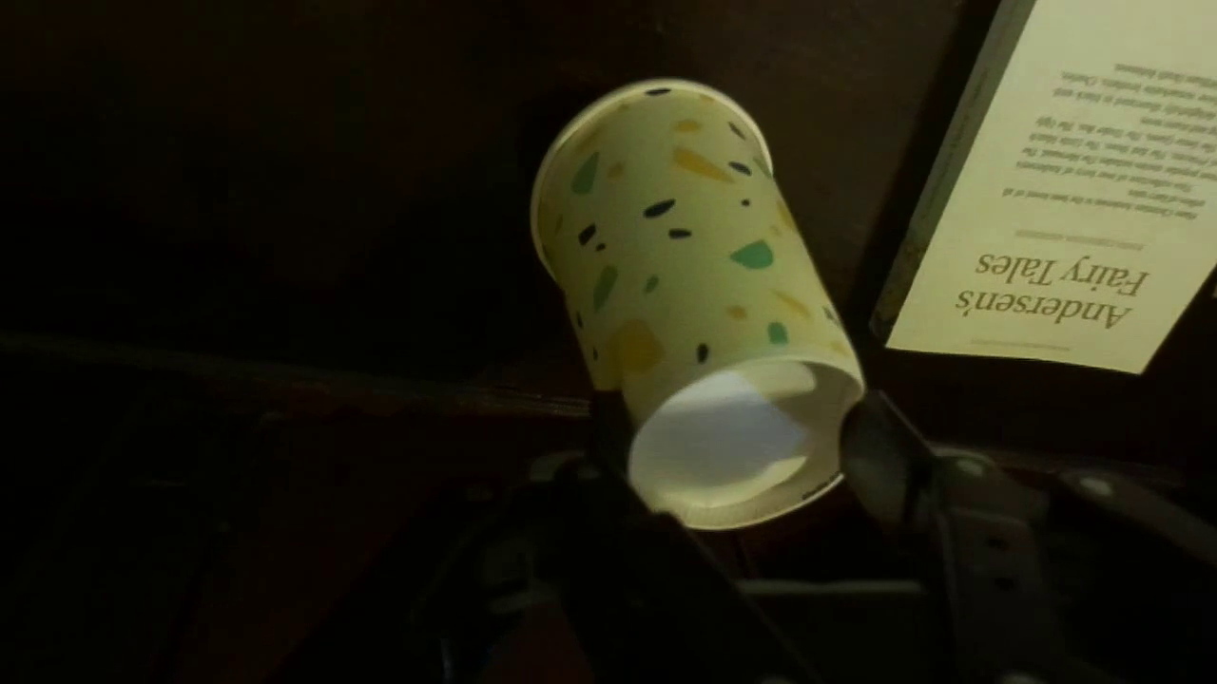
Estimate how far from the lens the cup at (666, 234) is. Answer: Somewhere near 0.173 meters.
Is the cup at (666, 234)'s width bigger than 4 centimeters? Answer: yep
